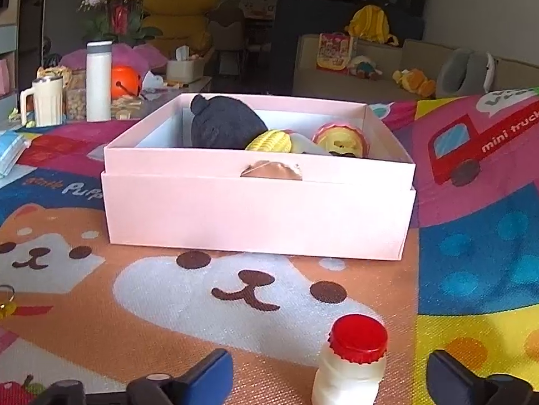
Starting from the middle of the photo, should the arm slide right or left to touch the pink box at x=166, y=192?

left

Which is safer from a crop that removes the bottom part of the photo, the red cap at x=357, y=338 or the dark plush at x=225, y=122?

the dark plush

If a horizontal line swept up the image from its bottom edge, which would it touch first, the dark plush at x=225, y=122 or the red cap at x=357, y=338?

the red cap

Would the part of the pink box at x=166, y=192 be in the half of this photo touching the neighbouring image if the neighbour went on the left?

yes

